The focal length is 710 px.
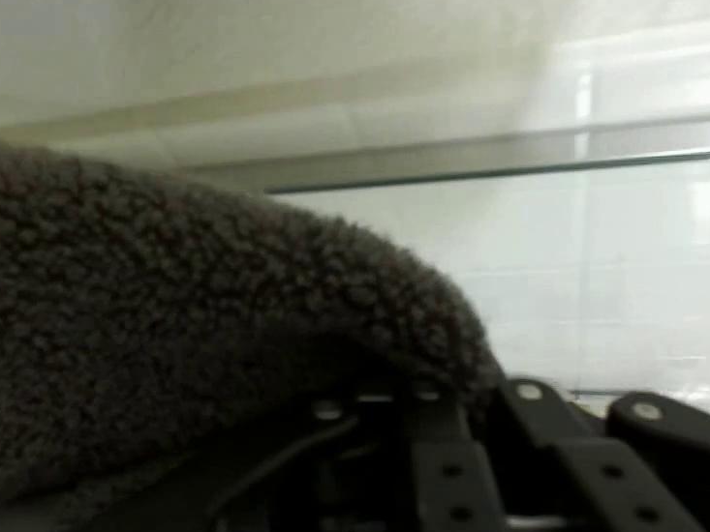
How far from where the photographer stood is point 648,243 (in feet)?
1.443

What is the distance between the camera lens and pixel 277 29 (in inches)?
12.04

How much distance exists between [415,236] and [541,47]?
0.172 meters

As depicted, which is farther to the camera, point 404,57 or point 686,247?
point 686,247

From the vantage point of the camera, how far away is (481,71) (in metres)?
0.320

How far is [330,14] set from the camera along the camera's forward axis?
296mm

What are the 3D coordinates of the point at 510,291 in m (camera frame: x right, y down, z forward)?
(0.112, 0.019, 0.518)

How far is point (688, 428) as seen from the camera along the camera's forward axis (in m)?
0.118

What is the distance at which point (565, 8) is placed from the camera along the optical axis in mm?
287

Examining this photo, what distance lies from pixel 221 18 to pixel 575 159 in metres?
0.189

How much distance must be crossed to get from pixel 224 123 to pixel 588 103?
6.99 inches

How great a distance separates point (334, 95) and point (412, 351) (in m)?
0.234

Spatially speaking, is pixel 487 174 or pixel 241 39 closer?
pixel 241 39

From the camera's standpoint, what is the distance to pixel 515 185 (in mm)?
396

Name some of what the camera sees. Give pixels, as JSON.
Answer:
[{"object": "towel", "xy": [29, 334]}]

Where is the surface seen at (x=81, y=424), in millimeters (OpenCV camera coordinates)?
(-51, 30, 130)

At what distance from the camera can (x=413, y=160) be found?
15.08 inches

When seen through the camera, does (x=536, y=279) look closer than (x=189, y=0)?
No
